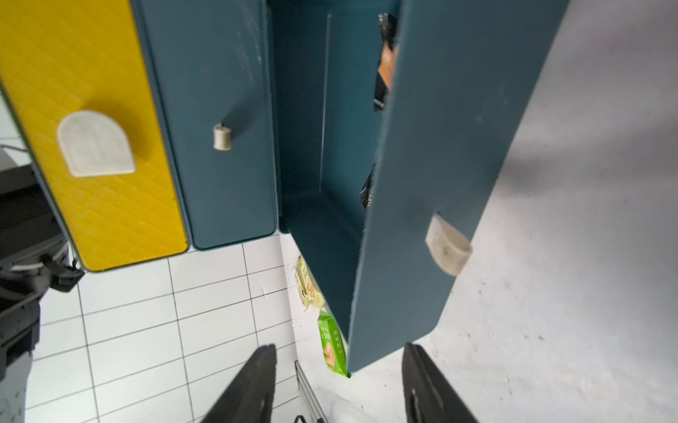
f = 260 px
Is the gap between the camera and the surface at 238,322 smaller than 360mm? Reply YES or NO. NO
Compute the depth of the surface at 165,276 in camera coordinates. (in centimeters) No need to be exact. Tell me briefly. Along the camera's viewing axis, the surface at 165,276 is 62cm out.
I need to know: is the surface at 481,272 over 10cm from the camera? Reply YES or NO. YES
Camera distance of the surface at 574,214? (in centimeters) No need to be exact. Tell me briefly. The range from the camera to the surface at 574,214 is 10cm.
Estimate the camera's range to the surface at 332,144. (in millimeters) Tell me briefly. The distance from the camera to the surface at 332,144 is 259mm.
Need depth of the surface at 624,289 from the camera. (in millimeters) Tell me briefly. The surface at 624,289 lies at roughly 89mm from the camera.
